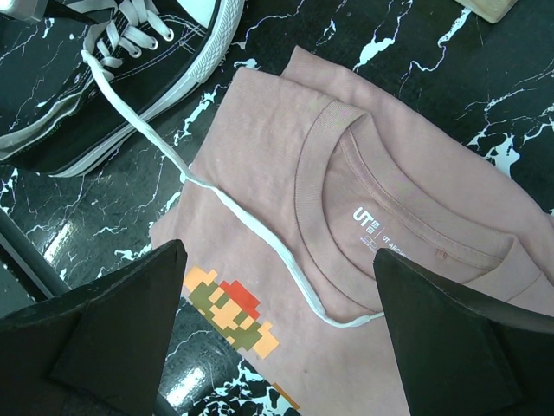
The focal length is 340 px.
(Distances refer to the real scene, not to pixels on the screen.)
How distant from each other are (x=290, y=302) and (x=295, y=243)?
0.158 ft

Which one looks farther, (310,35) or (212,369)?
(212,369)

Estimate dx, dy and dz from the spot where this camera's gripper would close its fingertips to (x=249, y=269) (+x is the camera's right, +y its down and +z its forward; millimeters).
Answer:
(-23, 28, 126)

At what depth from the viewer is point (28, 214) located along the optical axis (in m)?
0.358

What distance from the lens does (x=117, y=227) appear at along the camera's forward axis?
1.077ft

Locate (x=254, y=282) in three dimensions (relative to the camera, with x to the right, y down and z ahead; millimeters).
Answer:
(-21, 57, 276)

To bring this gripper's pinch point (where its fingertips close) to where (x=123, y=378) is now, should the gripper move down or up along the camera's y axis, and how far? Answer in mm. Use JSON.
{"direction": "down", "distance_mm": 27}

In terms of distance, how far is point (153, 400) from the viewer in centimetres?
11.6

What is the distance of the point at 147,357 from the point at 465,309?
0.095 meters

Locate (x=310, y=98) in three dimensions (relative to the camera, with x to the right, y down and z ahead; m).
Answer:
(0.022, -0.084, 0.250)

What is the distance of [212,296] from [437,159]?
0.205 m

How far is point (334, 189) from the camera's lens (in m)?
0.259

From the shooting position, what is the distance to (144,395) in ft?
0.354

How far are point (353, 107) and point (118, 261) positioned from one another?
0.260m

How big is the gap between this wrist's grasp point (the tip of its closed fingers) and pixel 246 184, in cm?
12.3

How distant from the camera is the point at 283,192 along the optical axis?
263mm

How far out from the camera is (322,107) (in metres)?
0.247

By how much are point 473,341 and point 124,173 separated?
12.65 inches

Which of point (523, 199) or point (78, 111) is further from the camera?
point (78, 111)

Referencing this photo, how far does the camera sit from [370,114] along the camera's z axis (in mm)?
243

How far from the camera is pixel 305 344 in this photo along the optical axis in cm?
27.0

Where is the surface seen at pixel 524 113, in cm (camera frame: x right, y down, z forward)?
(17.0, -6.9, 23.4)

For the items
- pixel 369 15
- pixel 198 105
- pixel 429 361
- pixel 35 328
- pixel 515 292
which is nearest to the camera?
pixel 35 328

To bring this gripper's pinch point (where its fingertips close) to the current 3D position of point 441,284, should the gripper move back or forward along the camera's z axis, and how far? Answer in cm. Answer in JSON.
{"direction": "back", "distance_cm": 5.0}

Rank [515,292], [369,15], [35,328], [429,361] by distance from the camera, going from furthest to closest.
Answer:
[369,15], [515,292], [429,361], [35,328]

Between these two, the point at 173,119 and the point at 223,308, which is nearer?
the point at 223,308

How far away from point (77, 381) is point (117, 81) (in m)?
0.261
